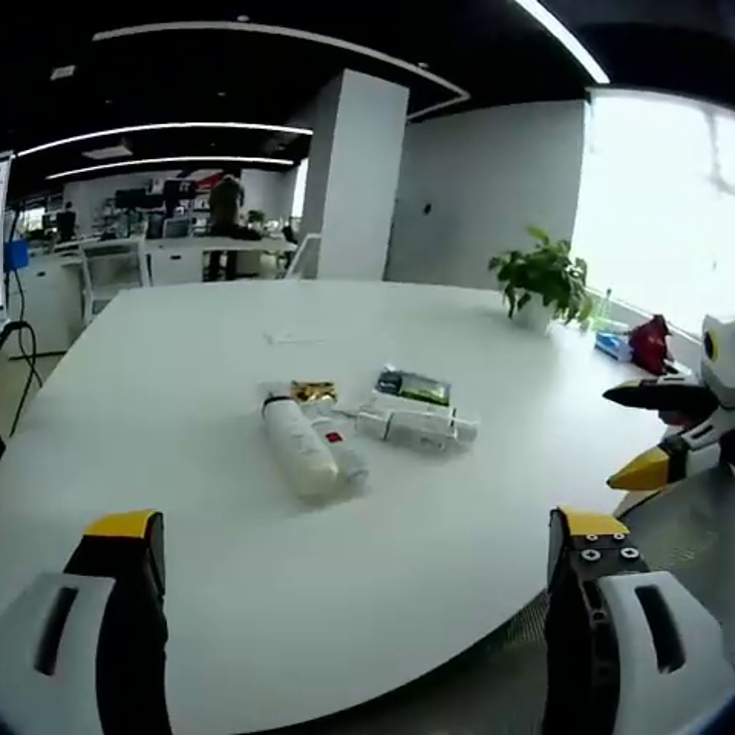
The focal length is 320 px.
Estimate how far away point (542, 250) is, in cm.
93.0
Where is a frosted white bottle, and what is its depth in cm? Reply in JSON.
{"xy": [308, 460], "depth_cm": 29.0}
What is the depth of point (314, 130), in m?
2.677
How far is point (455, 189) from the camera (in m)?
2.957
